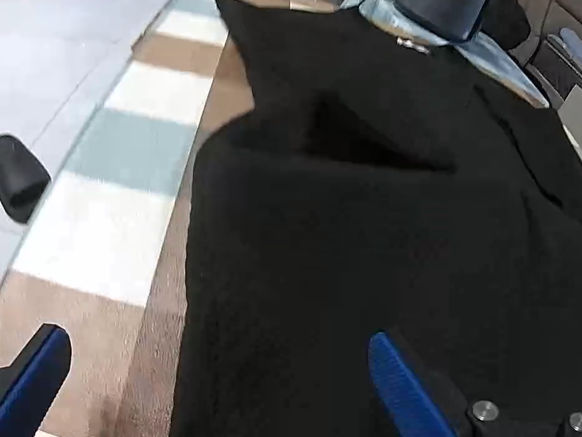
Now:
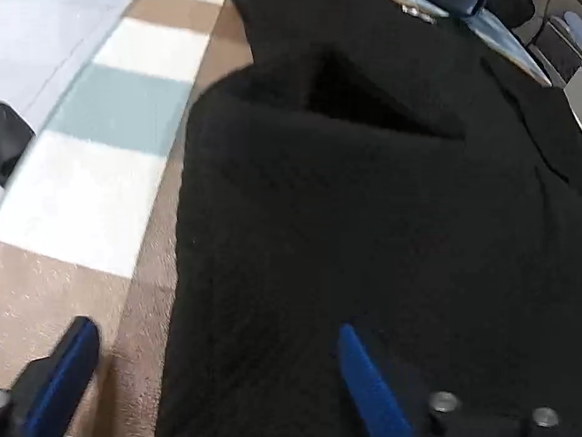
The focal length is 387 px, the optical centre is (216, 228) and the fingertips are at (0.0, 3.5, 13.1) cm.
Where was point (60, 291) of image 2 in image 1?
[80, 319]
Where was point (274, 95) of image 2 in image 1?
[273, 141]
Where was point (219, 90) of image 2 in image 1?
[222, 137]
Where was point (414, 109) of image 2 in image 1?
[406, 145]
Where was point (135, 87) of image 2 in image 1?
[144, 129]
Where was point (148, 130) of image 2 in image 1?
[157, 170]
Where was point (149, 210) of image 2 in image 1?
[160, 245]
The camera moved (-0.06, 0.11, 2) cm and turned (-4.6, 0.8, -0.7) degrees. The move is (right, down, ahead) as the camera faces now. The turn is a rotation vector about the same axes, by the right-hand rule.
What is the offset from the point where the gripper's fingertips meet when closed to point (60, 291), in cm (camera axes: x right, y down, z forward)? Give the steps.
Match in image 1: (80, 319)
Lens distortion: too large to triangulate
Depth ≈ 15.3 cm
Right of the camera ≈ -6.6 cm
Down from the camera ≈ 2.7 cm
From the fingertips = (right, down, depth) − fingertips = (-6.6, 2.7, 15.3) − (0.0, 3.5, 13.1) = (-6.6, -0.8, 2.2) cm
Between the fingers? no
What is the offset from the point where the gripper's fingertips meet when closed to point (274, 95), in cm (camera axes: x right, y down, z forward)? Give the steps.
Match in image 1: (273, 141)
Lens distortion: too large to triangulate
Depth ≈ 19.7 cm
Right of the camera ≈ 3.1 cm
Down from the camera ≈ -7.1 cm
From the fingertips = (right, down, depth) − fingertips = (3.1, -7.1, 19.7) − (0.0, 3.5, 13.1) = (3.1, -10.6, 6.6) cm
Between the fingers? no
